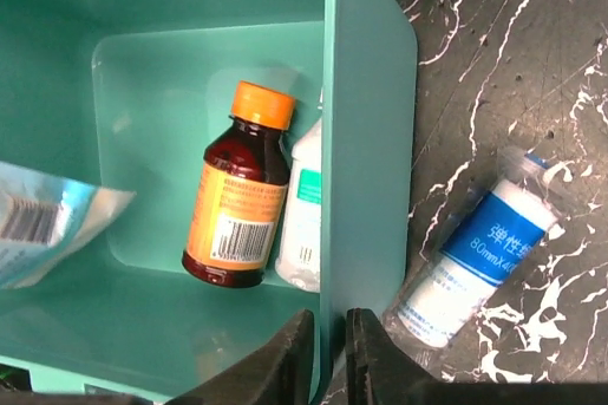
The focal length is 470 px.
[request] If the white packet seen at column 38, row 217 were nudged slightly rightward in the image, would it get farther sideways from the orange cap seen at column 257, row 105?
[reply] no
[request] Which gripper side, left or right, should face away from the white packet seen at column 38, row 217 for a sideways push, as the camera sees it?
[reply] right
